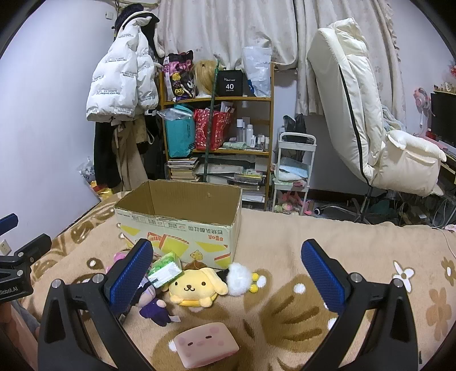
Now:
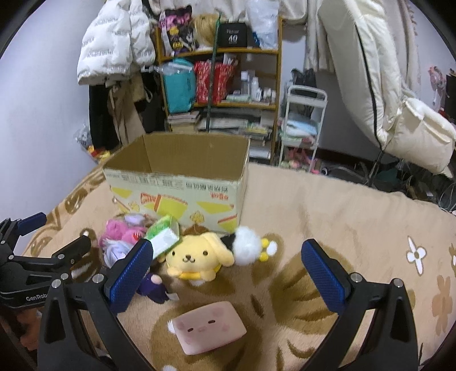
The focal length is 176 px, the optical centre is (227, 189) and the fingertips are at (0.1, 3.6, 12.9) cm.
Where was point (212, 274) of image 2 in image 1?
[209, 302]
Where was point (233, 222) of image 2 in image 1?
[227, 259]
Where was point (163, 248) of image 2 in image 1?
[167, 278]
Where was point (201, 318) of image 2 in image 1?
[199, 334]
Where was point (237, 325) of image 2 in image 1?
[231, 341]
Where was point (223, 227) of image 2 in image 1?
[219, 264]
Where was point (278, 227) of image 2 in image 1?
[268, 264]
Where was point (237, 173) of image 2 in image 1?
[230, 219]
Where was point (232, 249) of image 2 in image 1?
[226, 281]
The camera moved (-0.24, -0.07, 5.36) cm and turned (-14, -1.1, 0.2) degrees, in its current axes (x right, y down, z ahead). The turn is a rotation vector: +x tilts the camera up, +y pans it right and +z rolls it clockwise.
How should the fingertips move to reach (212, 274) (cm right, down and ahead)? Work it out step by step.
In image 1: (209, 302)
Lens distortion: too large to triangulate
Estimated depth ≈ 21.4 cm
Right of the camera ≈ -2.0 cm
Down from the camera ≈ 11.3 cm
From the fingertips = (right, down, depth) - fingertips = (-2.0, 11.3, 21.4) - (0.1, 3.6, 12.9) = (-2.1, 7.7, 8.5) cm
If I closed now, would that point be between the fingertips? no
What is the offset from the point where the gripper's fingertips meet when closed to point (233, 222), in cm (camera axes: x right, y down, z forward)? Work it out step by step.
In image 1: (227, 259)
Lens distortion: small
Without the rotation = (227, 259) rotated by (14, 1.1, -0.2) degrees = (230, 213)
Disparity in y = 213 - 222 = -9 px, too small to triangulate
Estimated depth ≈ 27.0 cm
Right of the camera = (x - centre x) * depth / focal length = (233 - 227) * 27.0 / 176 = 0.9 cm
Down from the camera = (y - centre y) * depth / focal length = (222 - 189) * 27.0 / 176 = 5.1 cm
From the fingertips = (right, down, depth) - fingertips = (0.9, 5.1, 27.0) - (0.1, 3.6, 12.9) = (0.8, 1.5, 14.1) cm
If I closed now, would that point be between the fingertips? no
